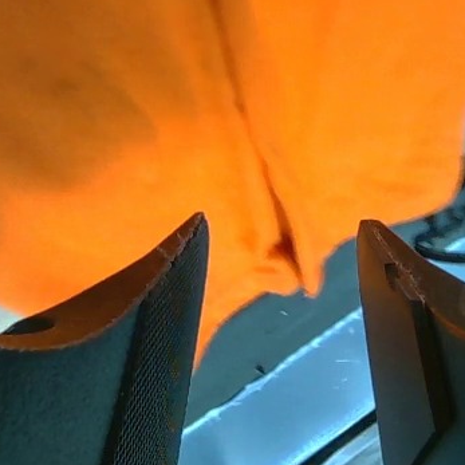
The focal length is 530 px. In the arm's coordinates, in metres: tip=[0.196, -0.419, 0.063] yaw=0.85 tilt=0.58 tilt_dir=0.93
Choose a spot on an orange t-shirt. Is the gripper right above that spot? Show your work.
Orange t-shirt: pixel (133, 31)
Where the gripper would land: (213, 130)
Offset right in the image ≈ -0.018 m
Offset up in the image ≈ 0.045 m
Image right, in the arm's axes = (cos(yaw), sin(yaw)) = (cos(0.85), sin(0.85)) = (0.660, 0.751)
Image up, in the arm's axes = (-sin(yaw), cos(yaw)) = (-0.751, 0.660)
Move = offset right × image right + offset up × image up = -0.018 × (0.660, 0.751) + 0.045 × (-0.751, 0.660) = (-0.046, 0.016) m
New position = tip + move = (0.196, -0.419) + (-0.046, 0.016) = (0.150, -0.403) m
Distance to move = √((-0.046)² + 0.016²) = 0.049 m
Lined up (within 0.02 m)? 0.049 ≥ 0.02, so no
